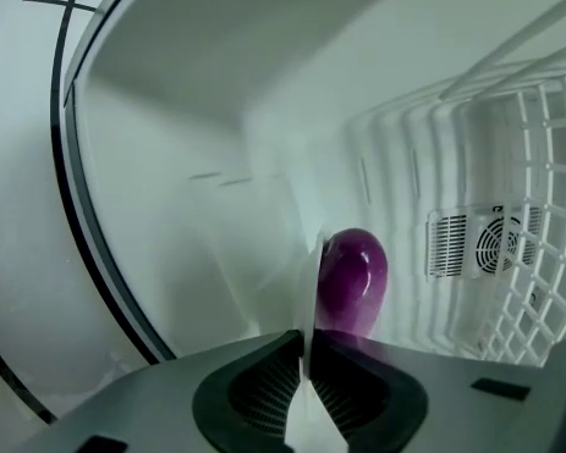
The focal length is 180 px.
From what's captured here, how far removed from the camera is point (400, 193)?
0.649ft

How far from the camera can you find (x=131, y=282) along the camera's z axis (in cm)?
11.2

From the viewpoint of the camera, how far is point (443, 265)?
197 millimetres

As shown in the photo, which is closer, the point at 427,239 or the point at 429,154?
the point at 429,154

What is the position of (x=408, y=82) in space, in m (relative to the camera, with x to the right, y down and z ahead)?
(0.128, -0.157, 0.144)

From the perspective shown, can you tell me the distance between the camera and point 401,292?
233 mm

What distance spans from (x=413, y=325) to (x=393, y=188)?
0.757 feet

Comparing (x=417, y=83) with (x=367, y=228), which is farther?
(x=367, y=228)

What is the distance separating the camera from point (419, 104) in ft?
0.489

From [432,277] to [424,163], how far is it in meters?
0.160

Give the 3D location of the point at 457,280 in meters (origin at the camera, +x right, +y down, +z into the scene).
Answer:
(0.250, 0.074, 0.192)

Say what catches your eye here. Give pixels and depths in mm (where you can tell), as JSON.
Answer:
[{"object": "plate", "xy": [307, 286]}, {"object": "eggplant", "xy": [349, 277], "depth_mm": 103}]

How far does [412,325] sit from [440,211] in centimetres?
19.5

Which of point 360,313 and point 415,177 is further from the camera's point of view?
point 415,177

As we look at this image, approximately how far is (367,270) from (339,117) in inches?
6.51

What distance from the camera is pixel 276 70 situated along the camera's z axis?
0.467ft

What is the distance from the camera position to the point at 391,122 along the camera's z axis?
0.175m

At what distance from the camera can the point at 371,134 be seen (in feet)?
0.626
